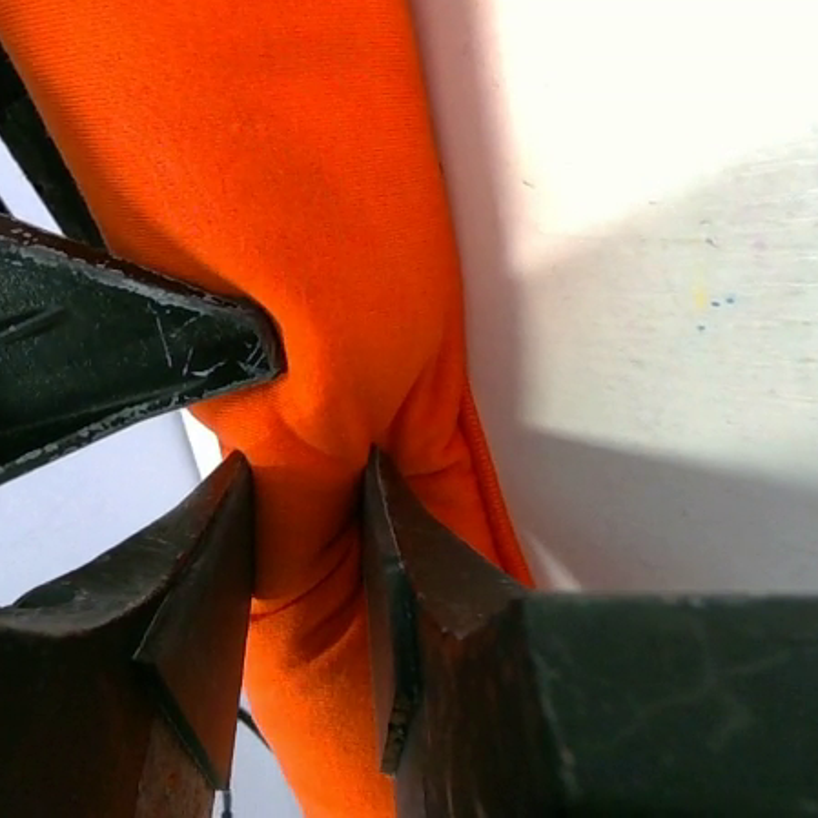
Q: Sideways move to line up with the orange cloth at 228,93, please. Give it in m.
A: 0.012m to the left
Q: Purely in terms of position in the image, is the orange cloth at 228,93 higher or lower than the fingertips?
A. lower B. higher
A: B. higher
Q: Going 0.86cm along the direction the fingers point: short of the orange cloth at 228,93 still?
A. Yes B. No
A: A. Yes
